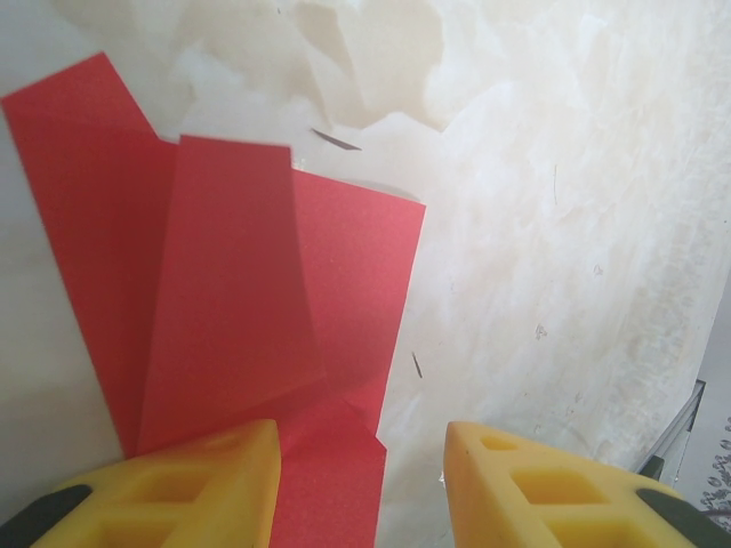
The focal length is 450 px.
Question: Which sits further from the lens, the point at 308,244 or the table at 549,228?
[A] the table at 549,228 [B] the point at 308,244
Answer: [A] the table at 549,228

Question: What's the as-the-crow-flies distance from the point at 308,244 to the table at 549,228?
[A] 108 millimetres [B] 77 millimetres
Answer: [A] 108 millimetres

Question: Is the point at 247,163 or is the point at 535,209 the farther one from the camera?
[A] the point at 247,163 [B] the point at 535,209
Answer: [B] the point at 535,209

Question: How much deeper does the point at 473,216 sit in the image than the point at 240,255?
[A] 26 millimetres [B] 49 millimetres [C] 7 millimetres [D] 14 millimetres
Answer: [B] 49 millimetres

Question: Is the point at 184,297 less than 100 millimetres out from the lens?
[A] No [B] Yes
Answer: [B] Yes

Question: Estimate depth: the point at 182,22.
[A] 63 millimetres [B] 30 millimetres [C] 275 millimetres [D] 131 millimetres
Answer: [A] 63 millimetres

